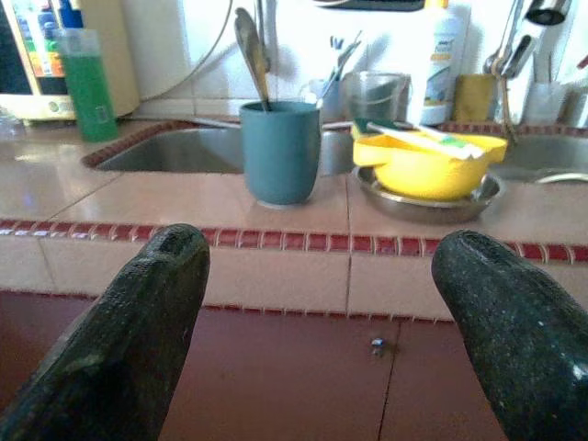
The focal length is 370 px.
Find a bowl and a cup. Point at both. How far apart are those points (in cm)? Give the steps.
Bowl: pixel (415, 172), depth ≈ 32.0 cm
Cup: pixel (280, 138), depth ≈ 32.7 cm
Gap across the image ≈ 12.2 cm
Depth gap = 32.7 − 32.0 = 0.7 cm
Total distance = √(gap across the image² + depth gap²) = √(12.2² + 0.7²) = 12.2 cm
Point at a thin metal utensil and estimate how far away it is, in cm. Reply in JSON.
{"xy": [245, 32], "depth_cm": 26.4}
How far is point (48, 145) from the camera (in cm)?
59.2
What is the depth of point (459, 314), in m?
0.09
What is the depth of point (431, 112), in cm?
70.2
